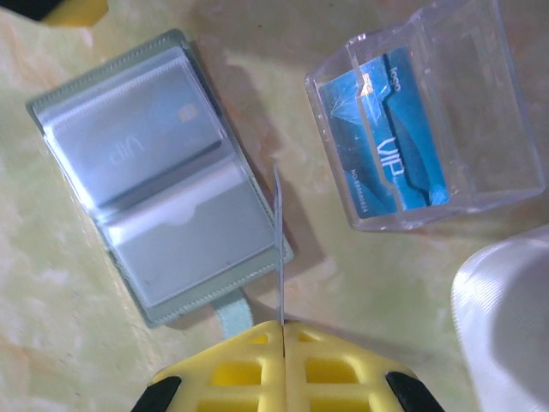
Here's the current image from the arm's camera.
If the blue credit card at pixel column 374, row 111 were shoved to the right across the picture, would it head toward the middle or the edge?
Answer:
The edge.
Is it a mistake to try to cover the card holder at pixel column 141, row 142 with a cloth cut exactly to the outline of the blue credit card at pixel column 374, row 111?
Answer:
Yes.
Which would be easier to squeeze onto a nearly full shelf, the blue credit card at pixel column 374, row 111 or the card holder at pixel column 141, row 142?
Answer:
The blue credit card.
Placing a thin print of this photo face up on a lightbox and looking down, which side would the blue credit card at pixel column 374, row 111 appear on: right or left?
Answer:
Right.
